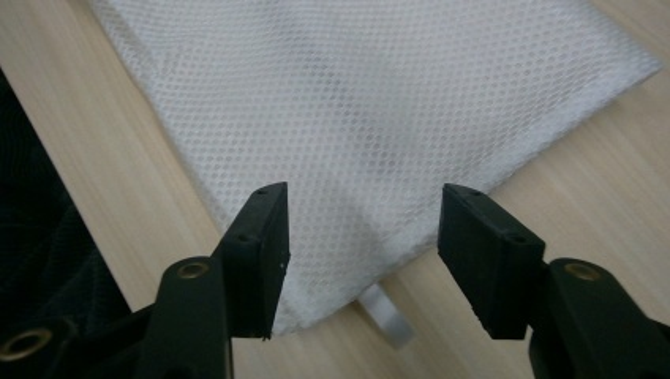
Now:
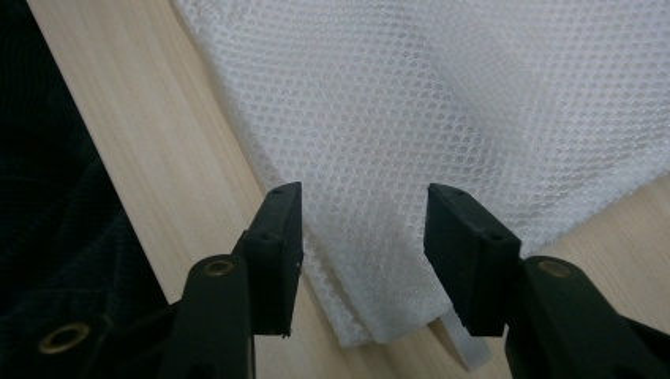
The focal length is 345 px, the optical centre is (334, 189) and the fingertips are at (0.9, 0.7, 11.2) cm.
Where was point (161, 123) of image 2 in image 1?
[121, 165]
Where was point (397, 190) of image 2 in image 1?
[321, 196]
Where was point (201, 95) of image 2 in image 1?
[149, 137]
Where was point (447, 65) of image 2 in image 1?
[354, 87]
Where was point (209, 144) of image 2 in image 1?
[161, 177]
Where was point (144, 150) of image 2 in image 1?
[108, 189]
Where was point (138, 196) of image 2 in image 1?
[105, 228]
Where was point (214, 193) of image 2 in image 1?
[167, 217]
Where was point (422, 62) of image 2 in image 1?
[333, 87]
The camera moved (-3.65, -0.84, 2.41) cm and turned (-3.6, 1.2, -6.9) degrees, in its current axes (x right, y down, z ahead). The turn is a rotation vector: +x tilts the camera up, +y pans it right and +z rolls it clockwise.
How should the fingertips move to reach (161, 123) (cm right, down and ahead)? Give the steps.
Match in image 1: (121, 165)
Lens distortion: small
Without the rotation = (121, 165) rotated by (3.6, -1.2, 6.9) degrees = (115, 116)
Shift in x = 115 - 161 = -46 px
Pixels from centre = 115 - 334 = -219 px
Depth = (focal length * move right - pixels from centre * move ahead) / shift = (345 * (-3.65) - (-219) * 2.41) / (-46) = (-1259.25 - (-527.79)) / (-46) = -731.46 / (-46) = 15.9 cm
Right of the camera = (x - centre x) * depth / focal length = (161 - 334) * 15.9 / 345 = -8.0 cm
Down from the camera = (y - centre y) * depth / focal length = (123 - 189) * 15.9 / 345 = -3.0 cm
Offset = (right, down, depth) - fingertips = (-8.0, -3.0, 15.9) - (0.9, 0.7, 11.2) = (-8.9, -3.7, 4.7) cm
Would closing now pinch that exact spot? no
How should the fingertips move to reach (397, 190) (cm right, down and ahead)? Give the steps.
Match in image 1: (321, 196)
Lens distortion: small
Without the rotation = (321, 196) rotated by (3.6, -1.2, 6.9) degrees = (314, 172)
Shift in x = 314 - 397 = -83 px
Pixels from centre = 314 - 334 = -20 px
Depth = (focal length * move right - pixels from centre * move ahead) / shift = (345 * (-3.65) - (-20) * 2.41) / (-83) = (-1259.25 - (-48.2)) / (-83) = -1211.05 / (-83) = 14.6 cm
Right of the camera = (x - centre x) * depth / focal length = (397 - 334) * 14.6 / 345 = 2.7 cm
Down from the camera = (y - centre y) * depth / focal length = (190 - 189) * 14.6 / 345 = 0.0 cm
Offset = (right, down, depth) - fingertips = (2.7, 0.0, 14.6) - (0.9, 0.7, 11.2) = (1.8, -0.7, 3.4) cm
Would closing now pinch that exact spot? no
